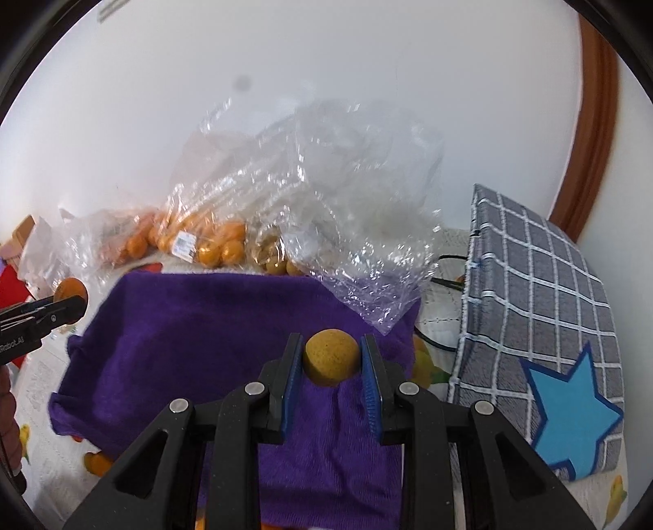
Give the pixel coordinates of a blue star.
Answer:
(577, 417)

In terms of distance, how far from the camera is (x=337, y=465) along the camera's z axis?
0.462 ft

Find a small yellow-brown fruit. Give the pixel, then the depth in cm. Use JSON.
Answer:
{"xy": [332, 355], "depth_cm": 10.8}

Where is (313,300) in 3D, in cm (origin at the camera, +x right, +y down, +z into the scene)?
(-1.7, 2.2, 24.2)

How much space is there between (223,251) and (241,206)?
0.067 m

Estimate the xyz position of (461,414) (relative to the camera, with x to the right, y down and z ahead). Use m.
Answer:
(0.042, 0.045, 0.065)

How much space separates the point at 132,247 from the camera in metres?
0.319

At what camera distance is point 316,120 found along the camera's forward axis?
0.282m

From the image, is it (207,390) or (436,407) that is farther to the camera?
(207,390)

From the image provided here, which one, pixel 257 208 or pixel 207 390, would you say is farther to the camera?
pixel 257 208

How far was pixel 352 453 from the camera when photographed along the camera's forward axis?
14.7cm

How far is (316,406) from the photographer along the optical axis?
177 millimetres

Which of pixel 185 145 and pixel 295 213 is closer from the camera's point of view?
pixel 295 213

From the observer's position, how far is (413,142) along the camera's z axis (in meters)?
0.139

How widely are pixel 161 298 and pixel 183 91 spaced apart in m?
0.308

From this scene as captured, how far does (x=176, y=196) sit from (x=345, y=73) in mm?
305

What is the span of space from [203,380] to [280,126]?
312 millimetres

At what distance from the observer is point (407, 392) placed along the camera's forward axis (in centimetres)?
7.4

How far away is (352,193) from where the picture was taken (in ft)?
0.734
